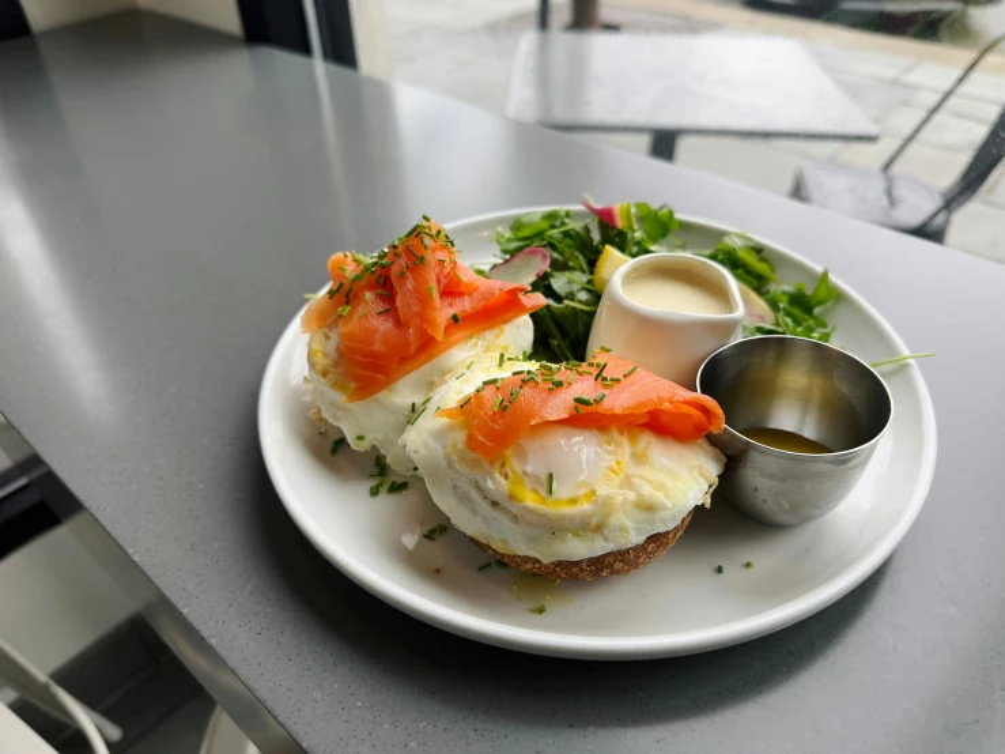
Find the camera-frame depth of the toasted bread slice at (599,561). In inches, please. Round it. approximately 13 inches
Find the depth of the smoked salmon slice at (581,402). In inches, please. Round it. approximately 13 inches
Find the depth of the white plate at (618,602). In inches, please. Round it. approximately 14 inches
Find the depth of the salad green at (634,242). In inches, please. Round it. approximately 19 inches
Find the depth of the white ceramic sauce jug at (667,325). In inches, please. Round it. approximately 16 inches
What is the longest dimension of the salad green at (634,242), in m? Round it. approximately 0.17 meters
